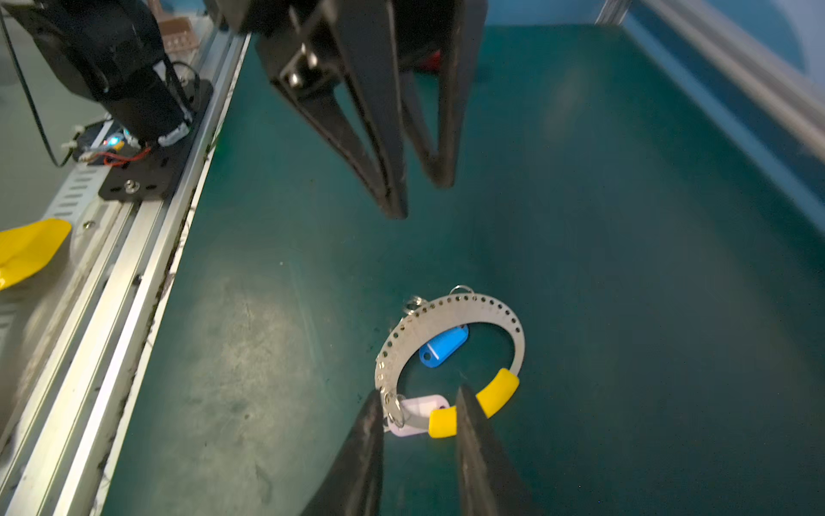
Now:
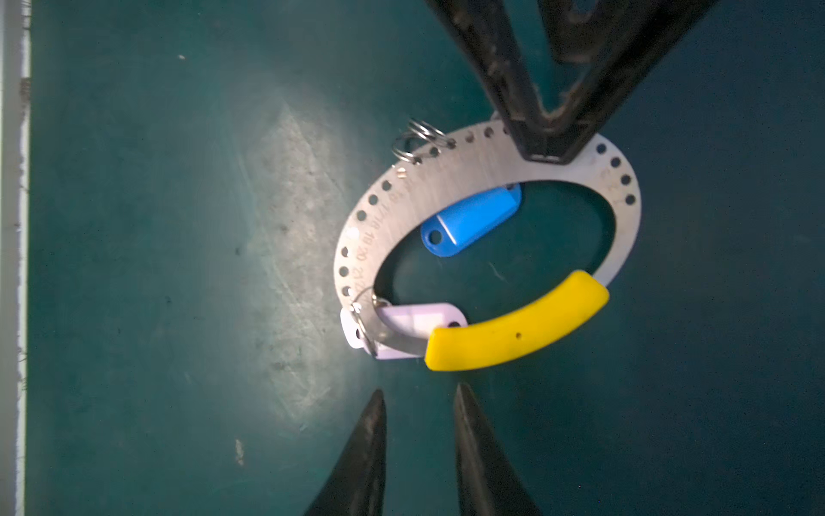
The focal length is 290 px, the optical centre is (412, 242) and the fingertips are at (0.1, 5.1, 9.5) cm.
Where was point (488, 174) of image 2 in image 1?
[451, 319]
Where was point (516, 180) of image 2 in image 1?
[465, 322]
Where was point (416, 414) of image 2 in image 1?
[425, 479]
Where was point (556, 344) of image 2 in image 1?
[498, 414]
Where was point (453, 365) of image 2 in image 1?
[445, 432]
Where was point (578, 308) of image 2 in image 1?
[506, 389]
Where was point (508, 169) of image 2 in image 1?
[461, 317]
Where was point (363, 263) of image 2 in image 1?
[391, 372]
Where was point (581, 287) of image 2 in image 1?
[505, 377]
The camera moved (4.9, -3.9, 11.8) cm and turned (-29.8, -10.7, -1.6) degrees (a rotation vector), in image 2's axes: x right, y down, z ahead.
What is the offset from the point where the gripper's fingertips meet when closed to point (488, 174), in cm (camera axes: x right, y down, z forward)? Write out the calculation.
In image 1: (451, 319)
Lens distortion: small, but non-square pixels can throw off triangulation
Depth by eye ≈ 11.5 cm
Right of the camera ≈ 3.0 cm
Down from the camera ≈ -2.5 cm
Offset = (right, down, depth) - fingertips = (3.0, -2.5, 11.5) - (0.1, 5.1, 9.5) = (2.9, -7.6, 2.0) cm
Between the fingers? no
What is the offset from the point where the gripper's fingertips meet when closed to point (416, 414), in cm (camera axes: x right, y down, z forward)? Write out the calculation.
In image 1: (425, 479)
Lens distortion: small
Corrected for the turn = (425, 479) rotated by (29.8, 10.7, 1.6) degrees = (469, 293)
Shift in y = 293 - 414 = -121 px
Pixels from centre = 293 - 242 = 51 px
Depth = (focal length * move down - pixels from centre * move ahead) / shift = (290 * (-3.9) - 51 * 11.8) / (-121) = (-1131 - 601.8) / (-121) = -1732.8 / (-121) = 14.3 cm
Right of the camera ≈ 0.2 cm
Down from the camera ≈ 8.0 cm
Offset = (right, down, depth) - fingertips = (0.2, 8.0, 14.3) - (0.1, 5.1, 9.5) = (0.1, 2.9, 4.8) cm
Between the fingers? no
